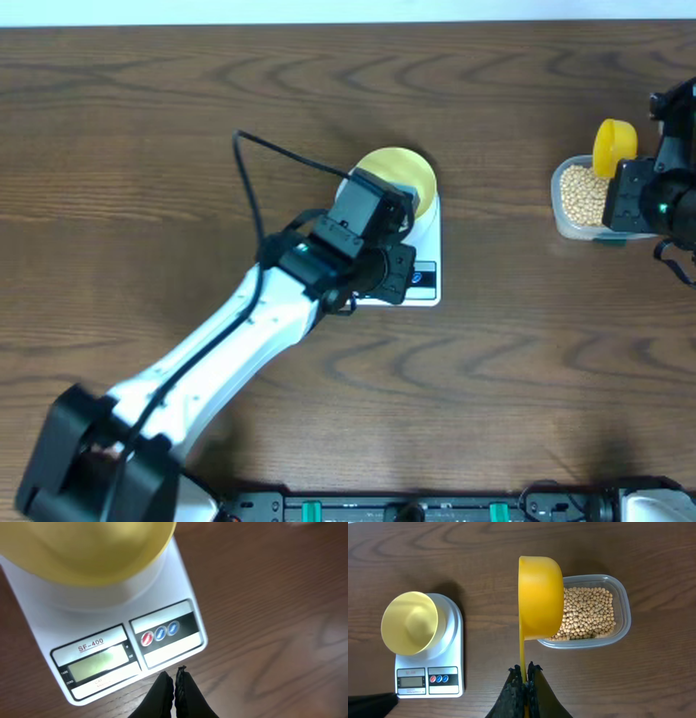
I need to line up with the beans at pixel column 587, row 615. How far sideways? 11.6cm right
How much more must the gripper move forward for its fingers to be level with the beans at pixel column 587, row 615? 21.4cm
